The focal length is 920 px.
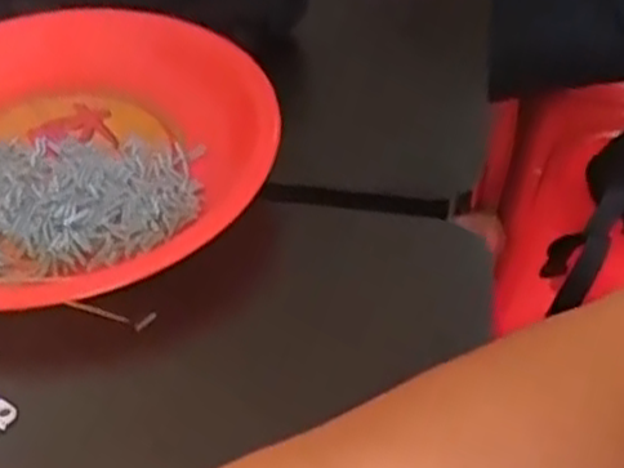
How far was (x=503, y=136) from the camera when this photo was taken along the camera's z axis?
3.907ft

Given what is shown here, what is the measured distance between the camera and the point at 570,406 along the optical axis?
29.8cm

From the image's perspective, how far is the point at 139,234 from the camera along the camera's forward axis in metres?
0.428

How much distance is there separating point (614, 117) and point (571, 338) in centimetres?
91.0

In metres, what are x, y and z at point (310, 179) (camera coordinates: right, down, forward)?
(-0.002, -0.040, 0.682)

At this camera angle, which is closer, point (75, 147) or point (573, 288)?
point (75, 147)

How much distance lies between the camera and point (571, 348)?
320 mm

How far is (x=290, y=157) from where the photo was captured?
2.211ft

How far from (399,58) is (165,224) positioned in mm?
315

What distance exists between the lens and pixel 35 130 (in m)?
0.485

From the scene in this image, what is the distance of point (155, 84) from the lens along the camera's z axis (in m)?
0.507

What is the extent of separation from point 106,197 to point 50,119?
90mm

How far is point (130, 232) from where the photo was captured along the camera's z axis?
430 millimetres

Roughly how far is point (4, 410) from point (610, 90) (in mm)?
934

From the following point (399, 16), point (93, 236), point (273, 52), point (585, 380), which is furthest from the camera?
point (399, 16)

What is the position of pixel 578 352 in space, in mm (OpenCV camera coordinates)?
(90, 40, 317)

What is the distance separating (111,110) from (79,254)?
4.37 inches

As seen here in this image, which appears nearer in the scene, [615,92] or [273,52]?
[273,52]

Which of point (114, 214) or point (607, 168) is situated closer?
point (114, 214)

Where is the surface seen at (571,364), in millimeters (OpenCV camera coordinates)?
(87, 44, 314)

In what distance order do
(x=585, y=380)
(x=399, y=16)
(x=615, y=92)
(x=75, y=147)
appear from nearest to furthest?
(x=585, y=380)
(x=75, y=147)
(x=399, y=16)
(x=615, y=92)

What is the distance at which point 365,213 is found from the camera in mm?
469

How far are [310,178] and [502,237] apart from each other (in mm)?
721
